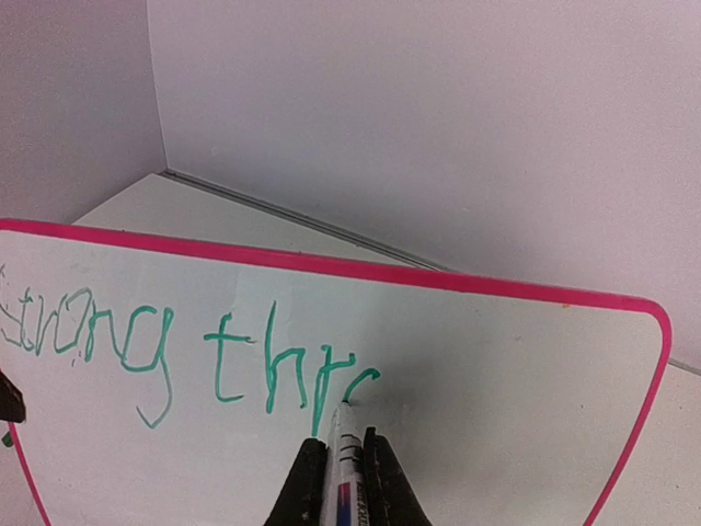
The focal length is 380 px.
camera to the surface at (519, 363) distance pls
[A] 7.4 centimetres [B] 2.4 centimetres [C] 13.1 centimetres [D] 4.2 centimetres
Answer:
C
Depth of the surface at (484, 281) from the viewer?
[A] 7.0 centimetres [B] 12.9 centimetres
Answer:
B
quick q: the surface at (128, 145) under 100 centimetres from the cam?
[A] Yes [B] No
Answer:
A
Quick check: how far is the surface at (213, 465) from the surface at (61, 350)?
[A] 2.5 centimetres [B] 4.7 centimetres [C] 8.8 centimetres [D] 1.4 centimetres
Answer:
C
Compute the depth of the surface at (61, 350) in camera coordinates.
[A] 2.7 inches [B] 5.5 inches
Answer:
B
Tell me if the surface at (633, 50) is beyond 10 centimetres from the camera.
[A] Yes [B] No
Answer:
A
